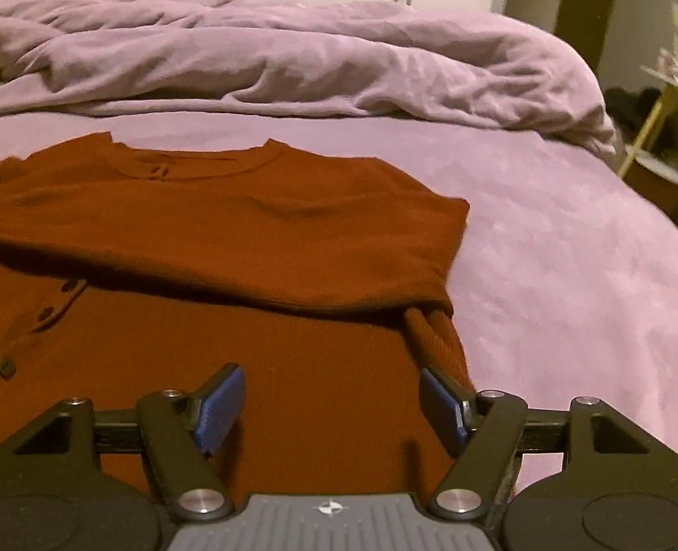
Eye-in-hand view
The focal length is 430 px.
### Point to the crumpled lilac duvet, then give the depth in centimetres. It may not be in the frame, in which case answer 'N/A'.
(266, 58), 53 cm

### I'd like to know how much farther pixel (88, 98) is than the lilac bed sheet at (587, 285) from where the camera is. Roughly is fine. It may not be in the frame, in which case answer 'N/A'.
It's 23 cm deeper.

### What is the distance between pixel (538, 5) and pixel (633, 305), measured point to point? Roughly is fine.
Estimated: 380 cm.

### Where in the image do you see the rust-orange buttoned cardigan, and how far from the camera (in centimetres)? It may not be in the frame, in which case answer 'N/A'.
(208, 227), 29 cm

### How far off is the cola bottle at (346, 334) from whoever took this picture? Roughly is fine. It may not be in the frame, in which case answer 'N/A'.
N/A

